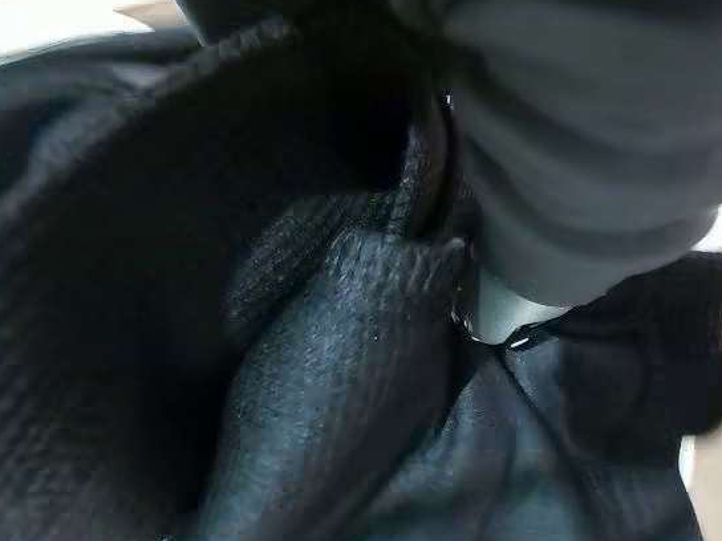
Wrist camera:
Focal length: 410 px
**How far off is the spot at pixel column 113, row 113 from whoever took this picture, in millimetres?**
71mm

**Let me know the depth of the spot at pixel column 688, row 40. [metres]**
0.062m

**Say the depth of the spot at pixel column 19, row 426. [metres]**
0.081m

